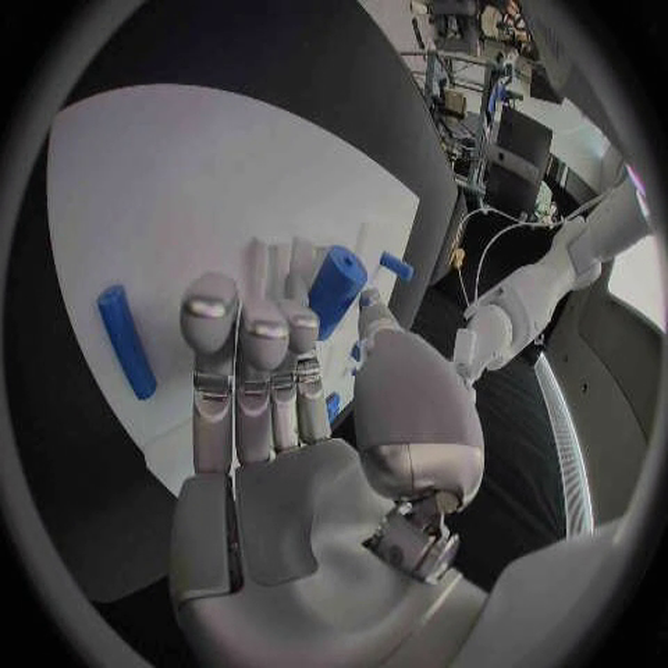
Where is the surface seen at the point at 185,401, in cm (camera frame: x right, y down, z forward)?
(-10.3, 4.0, 10.9)

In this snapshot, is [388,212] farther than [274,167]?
Yes

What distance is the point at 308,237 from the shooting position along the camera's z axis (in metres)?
0.132

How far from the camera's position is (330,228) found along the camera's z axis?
144 mm

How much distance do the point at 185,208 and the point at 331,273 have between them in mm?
96

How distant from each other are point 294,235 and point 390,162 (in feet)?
0.441

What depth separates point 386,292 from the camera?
0.301m

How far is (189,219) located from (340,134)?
0.111 m

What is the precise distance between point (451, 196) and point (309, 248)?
0.532 m

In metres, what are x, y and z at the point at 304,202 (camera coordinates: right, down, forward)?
(-0.017, -0.071, 0.115)

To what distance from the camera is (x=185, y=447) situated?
122 millimetres

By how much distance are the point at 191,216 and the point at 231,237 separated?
2.5 cm

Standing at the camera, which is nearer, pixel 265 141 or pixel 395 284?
pixel 265 141

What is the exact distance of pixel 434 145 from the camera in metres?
0.217

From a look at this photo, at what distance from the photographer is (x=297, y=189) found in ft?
0.352

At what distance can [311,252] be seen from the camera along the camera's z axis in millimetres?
141

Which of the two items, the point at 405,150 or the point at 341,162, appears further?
the point at 405,150

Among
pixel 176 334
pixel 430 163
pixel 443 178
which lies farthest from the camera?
pixel 443 178

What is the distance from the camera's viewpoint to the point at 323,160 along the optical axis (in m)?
0.109

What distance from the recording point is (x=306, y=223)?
0.125 m

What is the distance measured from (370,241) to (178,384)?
0.208 m

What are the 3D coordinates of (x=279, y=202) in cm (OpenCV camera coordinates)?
(-3.1, -6.5, 10.3)

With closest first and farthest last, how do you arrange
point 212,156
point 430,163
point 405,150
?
point 212,156 < point 405,150 < point 430,163
